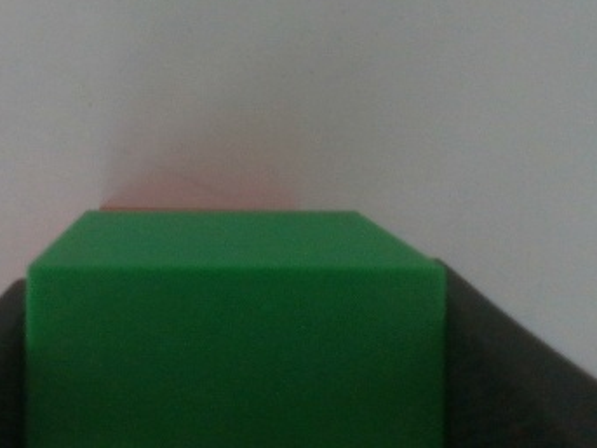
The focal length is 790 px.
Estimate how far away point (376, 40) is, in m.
0.192
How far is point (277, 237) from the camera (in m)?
0.150
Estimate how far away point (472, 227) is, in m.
0.194
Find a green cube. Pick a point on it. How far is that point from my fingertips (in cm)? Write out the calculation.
Where the fingertips would meet: at (243, 327), depth ≈ 11.9 cm
Green cube: at (235, 328), depth ≈ 10.6 cm
Forward = object depth − fingertip depth = 10.6 − 11.9 = -1.3 cm
Right of the fingertips ≈ -0.1 cm
Down from the fingertips ≈ -0.3 cm
Straight-line distance = √(forward² + right² + down²) = √((-1.3)² + (-0.1)² + (-0.3)²) = 1.3 cm
